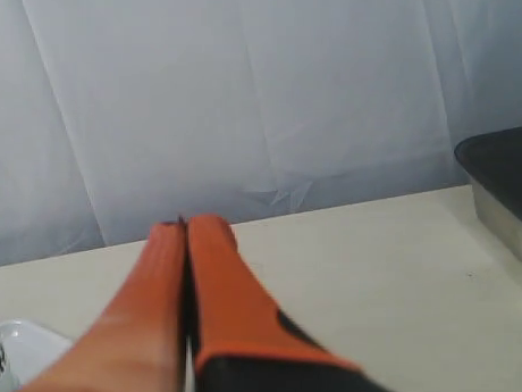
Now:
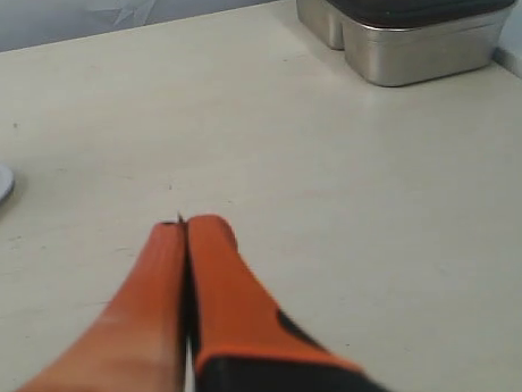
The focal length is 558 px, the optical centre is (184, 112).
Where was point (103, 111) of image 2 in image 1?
hidden
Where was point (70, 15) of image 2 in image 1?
[228, 196]
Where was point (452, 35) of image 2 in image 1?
out of view
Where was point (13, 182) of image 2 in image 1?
out of view
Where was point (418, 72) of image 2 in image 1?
out of view
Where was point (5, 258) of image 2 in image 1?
out of view
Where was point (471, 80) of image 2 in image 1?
out of view
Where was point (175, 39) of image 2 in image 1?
[337, 233]
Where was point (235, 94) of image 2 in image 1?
[415, 319]
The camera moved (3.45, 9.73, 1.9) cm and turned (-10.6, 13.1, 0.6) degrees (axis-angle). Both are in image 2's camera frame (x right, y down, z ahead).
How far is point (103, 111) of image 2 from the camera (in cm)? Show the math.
In image 1: hidden, so can't triangulate
Depth by eye ≈ 52.6 cm
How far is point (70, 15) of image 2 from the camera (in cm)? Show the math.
In image 1: (228, 196)
Lens distortion: small
Corrected for the turn = (228, 196) rotated by (10.6, -13.1, -0.6) degrees = (100, 92)
Parallax in y = 92 - 15 = 77 px
Pixels from centre = 92 - 112 = -20 px
Depth = (focal length × move down - pixels from centre × move ahead) / parallax = (558 × 9.73 - (-20) × 1.9) / 77 = (5429.34 - (-38)) / 77 = 5467.34 / 77 = 71.0 cm
